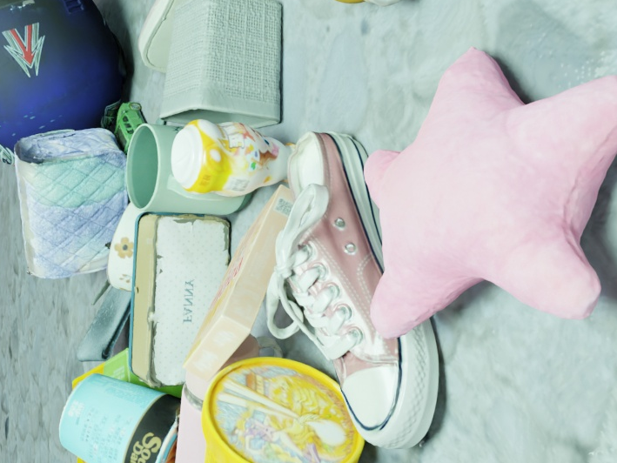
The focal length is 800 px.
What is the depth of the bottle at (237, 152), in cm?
67.7
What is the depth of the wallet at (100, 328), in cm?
100.2
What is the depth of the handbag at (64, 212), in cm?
101.5
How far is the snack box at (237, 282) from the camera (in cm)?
65.1
